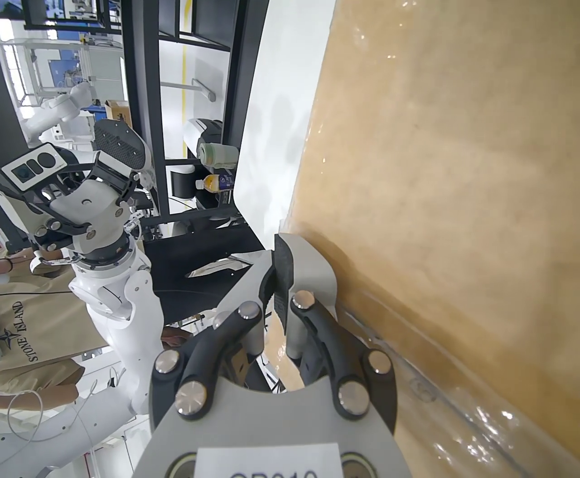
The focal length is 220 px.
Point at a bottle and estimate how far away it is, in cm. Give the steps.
Position in the image: (214, 155)
Edge pixels: (216, 168), (218, 143)
Apparent size = √((218 - 216)² + (168 - 143)²) = 25 px
Actual size ≈ 10.3 cm
Distance from the camera = focal length · actual size / apparent size = 220 · 10.3 / 25 = 90.6 cm
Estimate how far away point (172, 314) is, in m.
0.769
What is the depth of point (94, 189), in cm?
22.2
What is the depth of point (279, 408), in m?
0.055
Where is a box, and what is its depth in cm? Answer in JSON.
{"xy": [118, 110], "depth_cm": 120.6}
